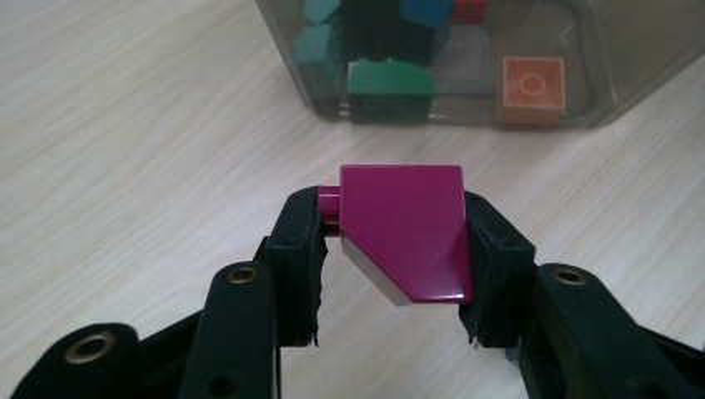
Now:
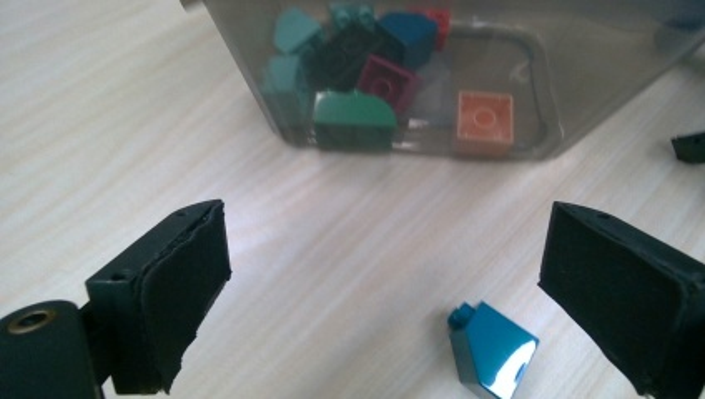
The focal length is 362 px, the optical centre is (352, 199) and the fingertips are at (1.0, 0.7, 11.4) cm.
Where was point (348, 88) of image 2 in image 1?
[382, 57]
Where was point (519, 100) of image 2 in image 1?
[568, 64]
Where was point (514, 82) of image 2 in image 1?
[558, 46]
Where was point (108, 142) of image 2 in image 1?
[142, 121]
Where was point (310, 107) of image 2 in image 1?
[343, 78]
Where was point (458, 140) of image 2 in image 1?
[504, 108]
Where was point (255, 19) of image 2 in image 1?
out of view
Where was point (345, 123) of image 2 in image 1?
[380, 94]
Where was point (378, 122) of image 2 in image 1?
[414, 91]
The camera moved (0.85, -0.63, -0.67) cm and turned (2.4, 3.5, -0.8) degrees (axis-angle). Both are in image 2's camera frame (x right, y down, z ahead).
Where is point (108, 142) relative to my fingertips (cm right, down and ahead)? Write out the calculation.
In image 1: (142, 121)
Lens distortion: small
With the camera's turn undone = (142, 121) rotated by (-2.4, -3.5, 0.8) degrees = (114, 131)
Shift in y = 131 − 142 = -11 px
Pixels from centre = 131 − 199 = -68 px
Depth = (focal length × move down − pixels from centre × move ahead) / shift = (362 × (-0.63) − (-68) × (-0.67)) / (-11) = (-228.06 − 45.56) / (-11) = -273.62 / (-11) = 24.9 cm
Right of the camera = (x − centre x) × depth / focal length = (108 − 352) × 24.9 / 362 = -16.8 cm
Down from the camera = (y − centre y) × depth / focal length = (142 − 199) × 24.9 / 362 = -3.9 cm
Offset = (right, down, depth) − fingertips = (-16.8, -3.9, 24.9) − (1.0, 0.7, 11.4) = (-17.8, -4.6, 13.5) cm
If I closed now, would that point be between the fingertips? no
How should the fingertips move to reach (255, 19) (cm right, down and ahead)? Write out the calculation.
In image 1: out of view, so can't triangulate
Estimated depth ≈ 14.2 cm
Right of the camera = (x − centre x) × depth / focal length = (255 − 352) × 14.2 / 362 = -3.8 cm
Down from the camera = (y − centre y) × depth / focal length = (19 − 199) × 14.2 / 362 = -7.1 cm
Offset = (right, down, depth) − fingertips = (-3.8, -7.1, 14.2) − (1.0, 0.7, 11.4) = (-4.8, -7.8, 2.8) cm
If I closed now, would that point be between the fingertips? no
